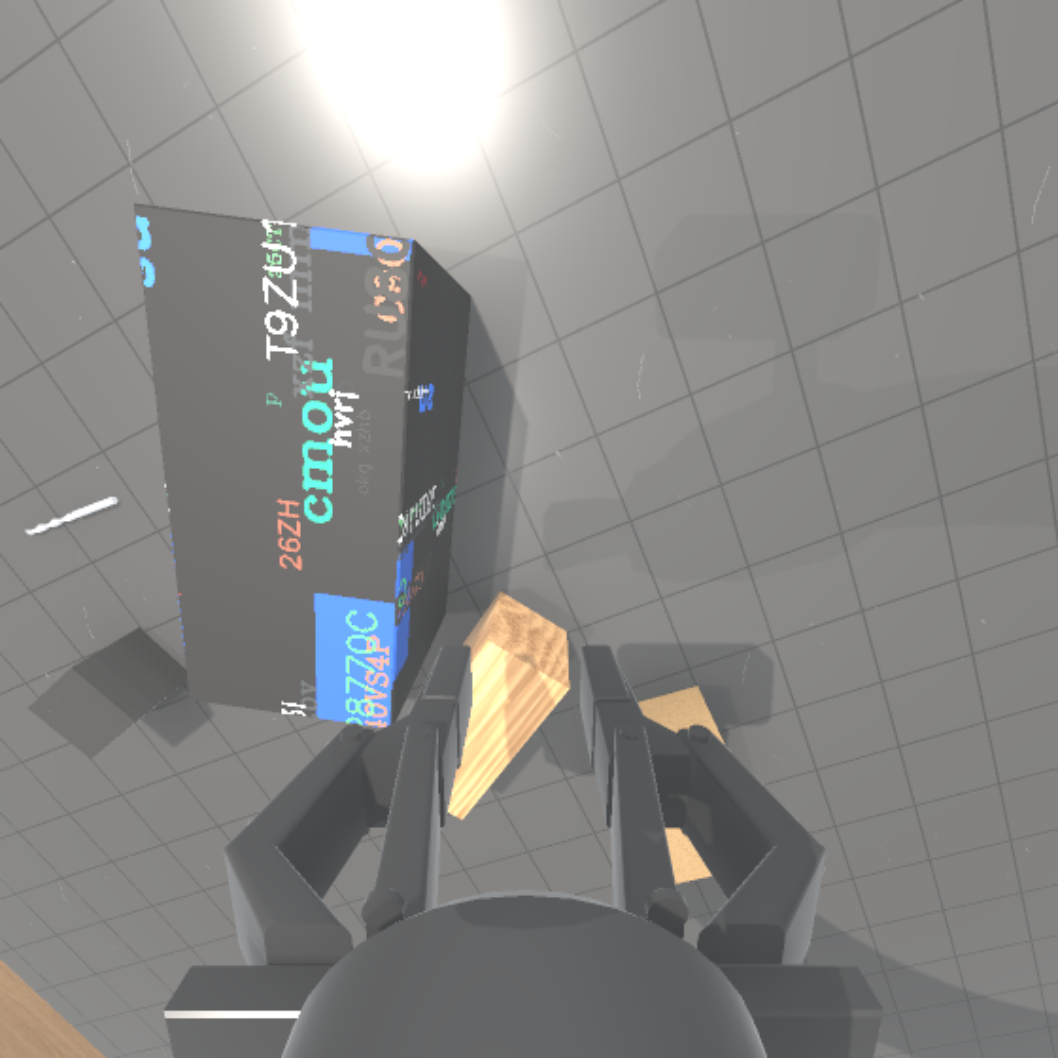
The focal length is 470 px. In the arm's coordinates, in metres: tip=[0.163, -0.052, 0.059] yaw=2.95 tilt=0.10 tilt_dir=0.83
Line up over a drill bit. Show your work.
Drill bit: at (74, 514)
Going straight down, the gripper lands at: (537, 560)
Error right in the image ≈ -0.240 m
Error up in the image ≈ 0.021 m
Image right, in the arm's axes = (cos(yaw), sin(yaw)) = (cos(2.95), sin(2.95)) = (-0.982, 0.190)
Image up, in the arm's axes = (-sin(yaw), cos(yaw)) = (-0.190, -0.982)
Move = error right * image right + error up * image up = -0.240 * (-0.982, 0.190) + 0.021 * (-0.190, -0.982) = (0.232, -0.066) m
New position = tip + move = (0.163, -0.052) + (0.232, -0.066) = (0.395, -0.118) m
Length of the move = sqrt(0.232^2 + (-0.066)^2) = 0.241 m
Lined up already (within 0.02 m)? 0.241 >= 0.02, so no
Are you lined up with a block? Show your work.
Block: at (507, 692)
Going straight down, the gripper lands at: (537, 560)
Error right in the image ≈ -0.011 m
Error up in the image ≈ -0.043 m
Image right, in the arm's axes = (cos(yaw), sin(yaw)) = (cos(2.95), sin(2.95)) = (-0.982, 0.190)
Image up, in the arm's axes = (-sin(yaw), cos(yaw)) = (-0.190, -0.982)
Move = error right * image right + error up * image up = -0.011 * (-0.982, 0.190) + (-0.043) * (-0.190, -0.982) = (0.019, 0.040) m
New position = tip + move = (0.163, -0.052) + (0.019, 0.040) = (0.182, -0.012) m
Length of the move = sqrt(0.019^2 + 0.040^2) = 0.044 m
Lined up (within 0.02 m)? 0.044 >= 0.02, so no
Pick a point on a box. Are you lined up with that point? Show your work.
Box: at (305, 456)
Going straight down, the gripper lands at: (537, 560)
Error right in the image ≈ -0.068 m
Error up in the image ≈ 0.066 m
Image right, in the arm's axes = (cos(yaw), sin(yaw)) = (cos(2.95), sin(2.95)) = (-0.982, 0.190)
Image up, in the arm's axes = (-sin(yaw), cos(yaw)) = (-0.190, -0.982)
Move = error right * image right + error up * image up = -0.068 * (-0.982, 0.190) + 0.066 * (-0.190, -0.982) = (0.054, -0.078) m
New position = tip + move = (0.163, -0.052) + (0.054, -0.078) = (0.217, -0.130) m
Length of the move = sqrt(0.054^2 + (-0.078)^2) = 0.095 m
Lined up (within 0.02 m)? 0.095 >= 0.02, so no
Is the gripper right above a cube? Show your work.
Cube: at (110, 692)
Going straight down, the gripper lands at: (537, 560)
Error right in the image ≈ -0.213 m
Error up in the image ≈ -0.063 m
Image right, in the arm's axes = (cos(yaw), sin(yaw)) = (cos(2.95), sin(2.95)) = (-0.982, 0.190)
Image up, in the arm's axes = (-sin(yaw), cos(yaw)) = (-0.190, -0.982)
Move = error right * image right + error up * image up = -0.213 * (-0.982, 0.190) + (-0.063) * (-0.190, -0.982) = (0.221, 0.021) m
New position = tip + move = (0.163, -0.052) + (0.221, 0.021) = (0.384, -0.031) m
Length of the move = sqrt(0.221^2 + 0.021^2) = 0.222 m
Lined up (within 0.02 m)? 0.222 >= 0.02, so no
